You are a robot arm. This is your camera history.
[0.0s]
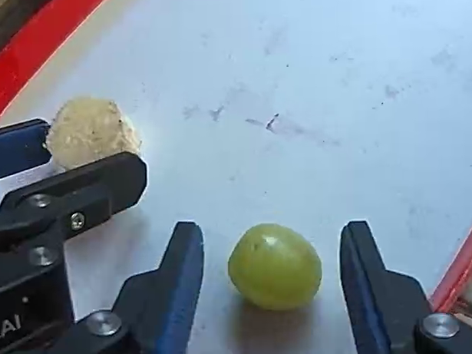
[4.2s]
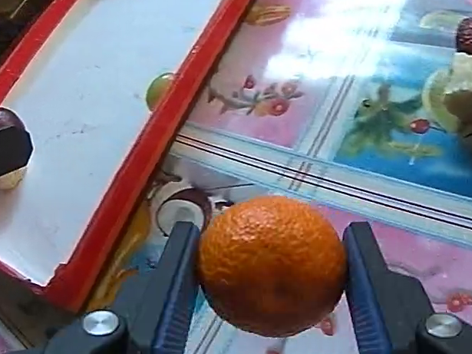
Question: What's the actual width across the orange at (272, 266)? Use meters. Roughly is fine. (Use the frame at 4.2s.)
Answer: 0.03

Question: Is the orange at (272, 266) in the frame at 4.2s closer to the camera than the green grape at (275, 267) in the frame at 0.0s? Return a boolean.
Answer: True

